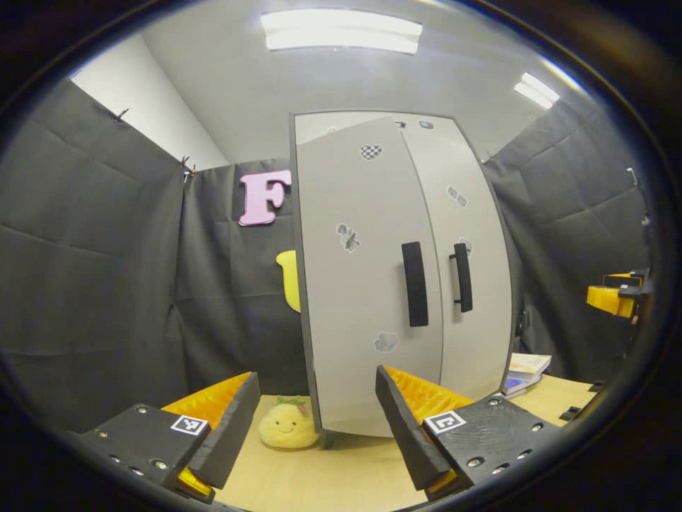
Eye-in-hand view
Input: please estimate depth for the surface at (285, 192)
Use a full sentence.
Output: From the lens, the surface at (285, 192) is about 123.9 centimetres away.
Input: Which sits in front relative to the camera, the surface at (245, 185) or the surface at (178, 257)? Use a full sentence.
Output: Comparing how far the surface at (245, 185) and the surface at (178, 257) are from the camera, the nearer is the surface at (178, 257).
Input: How far into the scene is the surface at (279, 308), counting from the camera? Use a full sentence.
Output: The distance between the lens and the surface at (279, 308) is 107.1 centimetres.
Input: What is the depth value of the surface at (293, 330)? Use a full sentence.
Output: Relative to the camera, the surface at (293, 330) sits at a depth of 105.6 centimetres.
Input: Say whether the surface at (231, 193) is located less than 200 centimetres from the camera that shot this. Write 1 for yes and 0 for no.
Output: 1
Input: Distance between the surface at (178, 257) and the surface at (231, 193) please
Use a full sentence.
Output: The surface at (178, 257) and the surface at (231, 193) are 52.1 centimetres apart.
